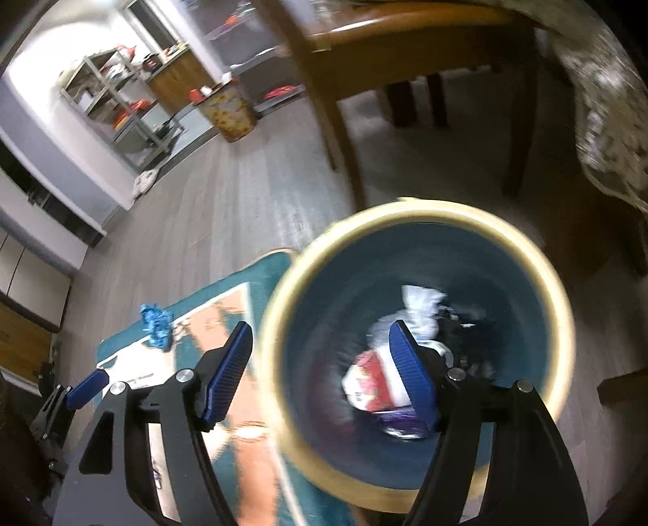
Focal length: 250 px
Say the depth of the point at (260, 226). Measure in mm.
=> 690 millimetres
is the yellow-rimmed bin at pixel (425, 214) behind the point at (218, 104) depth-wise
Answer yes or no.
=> no
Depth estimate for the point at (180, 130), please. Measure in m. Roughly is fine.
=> 1.90 metres
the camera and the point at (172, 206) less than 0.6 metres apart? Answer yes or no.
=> no
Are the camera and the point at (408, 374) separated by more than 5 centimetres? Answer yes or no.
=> yes
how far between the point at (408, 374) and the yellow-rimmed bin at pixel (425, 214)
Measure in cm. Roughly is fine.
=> 16 centimetres
